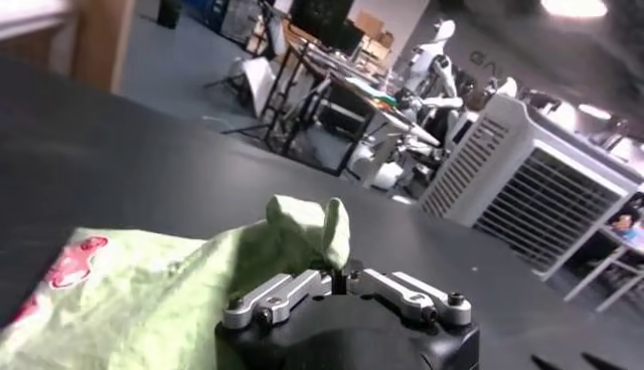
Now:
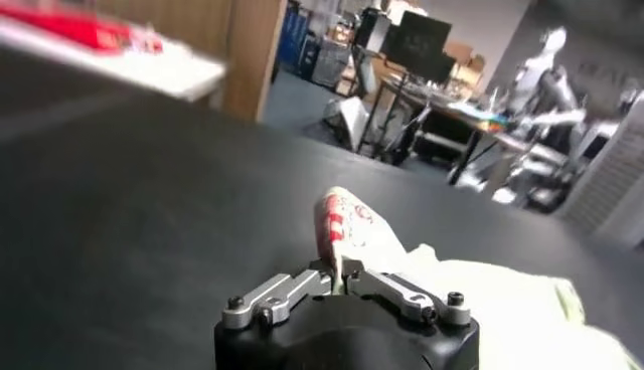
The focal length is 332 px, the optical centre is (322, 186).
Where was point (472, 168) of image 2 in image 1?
[371, 140]
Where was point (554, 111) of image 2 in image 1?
[442, 94]
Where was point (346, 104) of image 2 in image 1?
[252, 64]
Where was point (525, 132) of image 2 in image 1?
[415, 111]
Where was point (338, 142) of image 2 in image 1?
[241, 105]
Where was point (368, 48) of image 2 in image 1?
[277, 7]
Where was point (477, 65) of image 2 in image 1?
[386, 41]
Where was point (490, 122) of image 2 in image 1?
[381, 100]
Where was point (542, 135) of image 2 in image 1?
[431, 115]
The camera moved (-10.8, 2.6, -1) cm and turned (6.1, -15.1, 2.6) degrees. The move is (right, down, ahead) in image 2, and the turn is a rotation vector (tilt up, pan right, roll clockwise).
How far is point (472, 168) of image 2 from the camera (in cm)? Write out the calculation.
Match in image 1: (371, 140)
Lens distortion: small
With the camera's turn undone = (371, 140) rotated by (-6.1, 15.1, -2.6) degrees = (464, 169)
Shift in x = 464 − 472 = -8 px, too small to triangulate
Depth by eye ≈ 328.7 cm
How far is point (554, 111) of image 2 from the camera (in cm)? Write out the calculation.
Match in image 1: (442, 94)
Lens distortion: small
With the camera's turn undone = (442, 94) rotated by (-6.1, 15.1, -2.6) degrees = (545, 113)
Shift in x = 545 − 554 = -9 px, too small to triangulate
Depth by eye ≈ 245.3 cm
